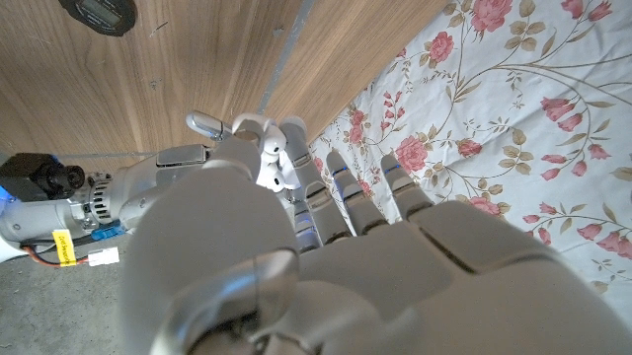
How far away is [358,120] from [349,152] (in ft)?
0.328

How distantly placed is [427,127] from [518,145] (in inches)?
6.36

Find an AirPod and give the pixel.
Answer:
[276,148]

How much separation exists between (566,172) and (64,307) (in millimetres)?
1113

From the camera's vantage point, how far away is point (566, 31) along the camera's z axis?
0.305 m

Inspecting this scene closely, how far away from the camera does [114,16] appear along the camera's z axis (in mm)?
263

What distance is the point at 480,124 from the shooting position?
1.338ft

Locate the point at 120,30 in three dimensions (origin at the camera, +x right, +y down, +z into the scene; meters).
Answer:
(-0.240, -0.178, 0.279)

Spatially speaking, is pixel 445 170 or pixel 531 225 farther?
pixel 445 170

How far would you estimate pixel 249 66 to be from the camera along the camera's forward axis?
415 mm

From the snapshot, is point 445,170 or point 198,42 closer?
point 198,42

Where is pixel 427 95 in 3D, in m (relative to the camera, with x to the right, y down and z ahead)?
(0.254, -0.175, 0.479)

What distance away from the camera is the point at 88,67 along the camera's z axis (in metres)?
0.328

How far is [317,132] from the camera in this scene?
747 mm

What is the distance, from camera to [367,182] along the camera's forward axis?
66.4cm

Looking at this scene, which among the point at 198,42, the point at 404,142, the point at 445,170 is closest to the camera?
the point at 198,42

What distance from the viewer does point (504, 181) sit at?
1.279 ft

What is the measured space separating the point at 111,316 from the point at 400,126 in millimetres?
922
